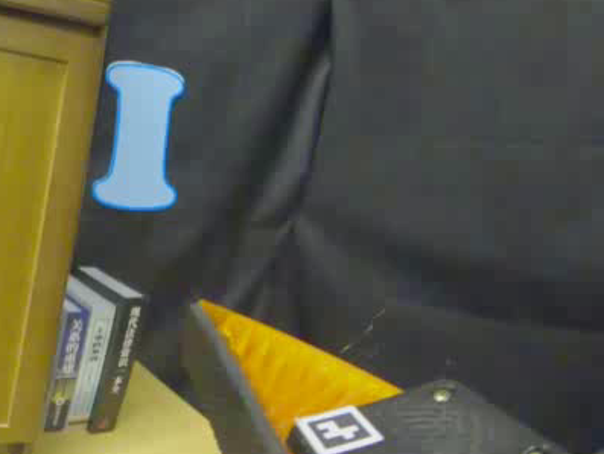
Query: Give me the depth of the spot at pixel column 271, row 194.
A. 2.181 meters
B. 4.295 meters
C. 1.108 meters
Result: C
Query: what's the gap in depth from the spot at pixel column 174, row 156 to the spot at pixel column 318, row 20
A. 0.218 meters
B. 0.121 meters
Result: A
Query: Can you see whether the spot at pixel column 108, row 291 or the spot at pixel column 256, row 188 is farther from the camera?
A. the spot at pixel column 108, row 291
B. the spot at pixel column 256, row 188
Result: B
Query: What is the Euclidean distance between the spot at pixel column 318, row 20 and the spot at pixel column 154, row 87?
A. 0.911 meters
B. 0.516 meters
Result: B
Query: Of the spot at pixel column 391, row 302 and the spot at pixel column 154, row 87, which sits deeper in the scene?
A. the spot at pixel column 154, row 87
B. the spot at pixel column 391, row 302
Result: B
